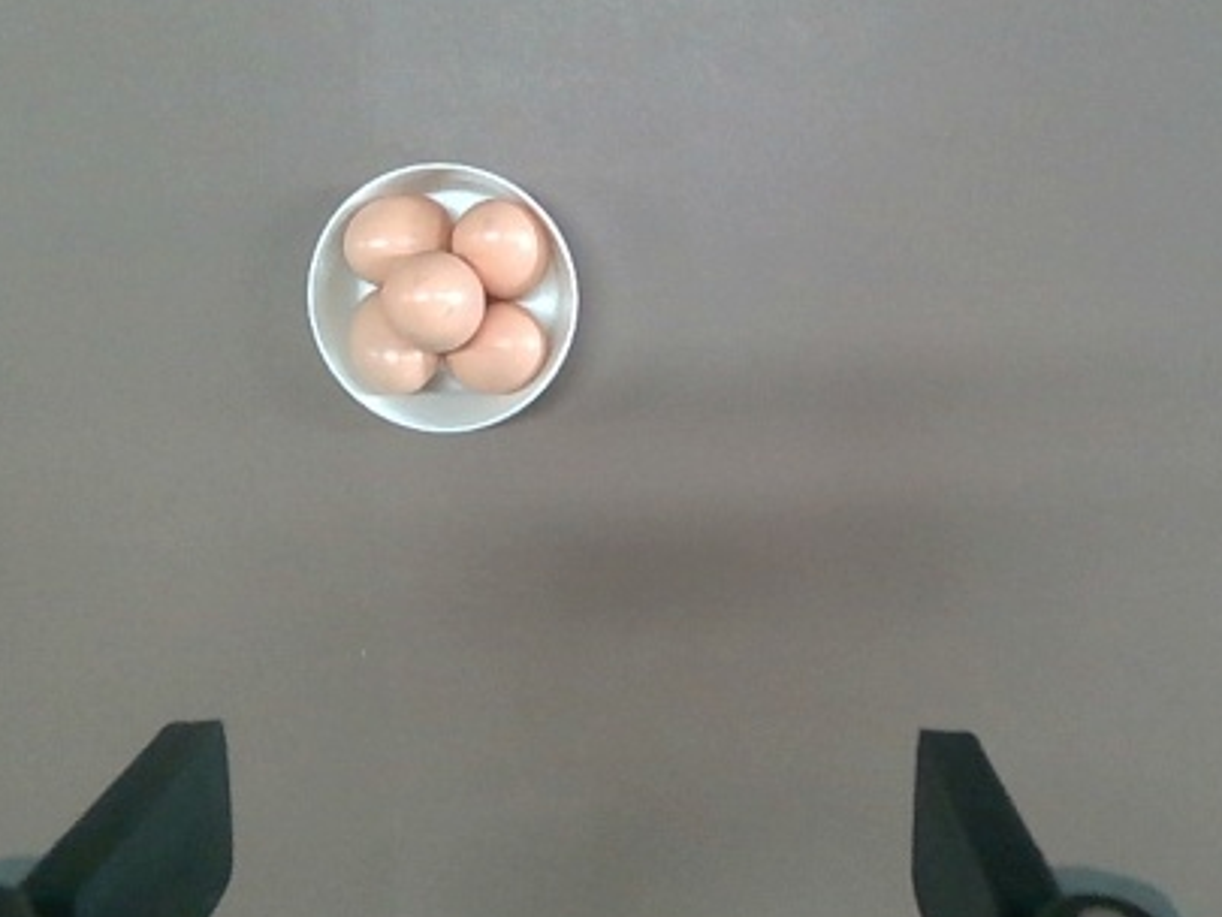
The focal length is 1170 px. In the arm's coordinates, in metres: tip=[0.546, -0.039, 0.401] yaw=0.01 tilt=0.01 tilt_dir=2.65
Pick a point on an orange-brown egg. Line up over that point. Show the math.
Orange-brown egg: pixel (496, 236)
Spot straight below the gripper: (640, 364)
Error right in the picture ≈ -0.061 m
Error up in the picture ≈ 0.065 m
Picture right, in the arm's axes = (cos(yaw), sin(yaw)) = (cos(0.01), sin(0.01)) = (1.000, 0.010)
Picture up, in the arm's axes = (-sin(yaw), cos(yaw)) = (-0.010, 1.000)
Move = error right · picture right + error up · picture up = -0.061 · (1.000, 0.010) + 0.065 · (-0.010, 1.000) = (-0.062, 0.064) m
Goal = tip + move = (0.546, -0.039) + (-0.062, 0.064) = (0.484, 0.025) m
Distance to move = √((-0.062)² + 0.064²) = 0.089 m
Lined up to begin with (within 0.02 m)? 0.089 ≥ 0.02, so no
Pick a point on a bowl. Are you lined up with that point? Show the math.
Bowl: pixel (445, 405)
Spot straight below the gripper: (640, 364)
Error right in the picture ≈ -0.089 m
Error up in the picture ≈ -0.012 m
Picture right, in the arm's axes = (cos(yaw), sin(yaw)) = (cos(0.01), sin(0.01)) = (1.000, 0.010)
Picture up, in the arm's axes = (-sin(yaw), cos(yaw)) = (-0.010, 1.000)
Move = error right · picture right + error up · picture up = -0.089 · (1.000, 0.010) + (-0.012) · (-0.010, 1.000) = (-0.089, -0.013) m
Goal = tip + move = (0.546, -0.039) + (-0.089, -0.013) = (0.457, -0.052) m
Distance to move = √((-0.089)² + (-0.013)²) = 0.090 m
Lined up (within 0.02 m)? 0.090 ≥ 0.02, so no
